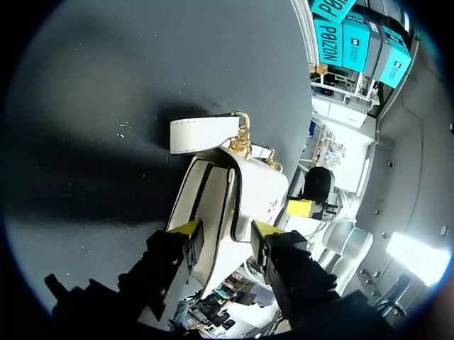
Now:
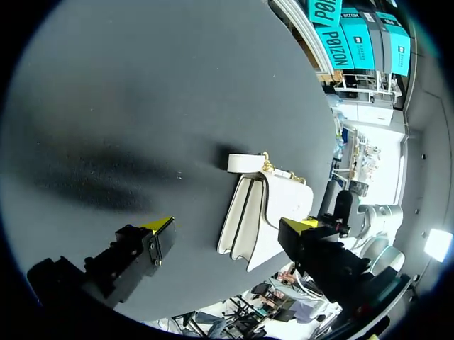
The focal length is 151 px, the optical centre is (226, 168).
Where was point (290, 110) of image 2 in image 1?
[280, 79]
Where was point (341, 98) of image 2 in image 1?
[315, 93]
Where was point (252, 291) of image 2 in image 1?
hidden
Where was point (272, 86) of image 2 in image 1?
[268, 45]
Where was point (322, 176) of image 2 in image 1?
[293, 161]
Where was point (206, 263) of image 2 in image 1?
hidden
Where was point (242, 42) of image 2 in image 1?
out of view
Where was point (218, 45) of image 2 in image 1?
out of view
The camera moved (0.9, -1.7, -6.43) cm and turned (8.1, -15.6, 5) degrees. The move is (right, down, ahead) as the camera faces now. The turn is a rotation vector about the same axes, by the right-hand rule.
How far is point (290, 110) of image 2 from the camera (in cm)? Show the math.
Same point in image 1: (280, 79)
Lens distortion: too large to triangulate
Depth by eye ≈ 27.0 cm
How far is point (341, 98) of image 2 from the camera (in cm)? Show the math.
Same point in image 1: (315, 93)
Lens distortion: too large to triangulate
Depth by eye ≈ 249.3 cm
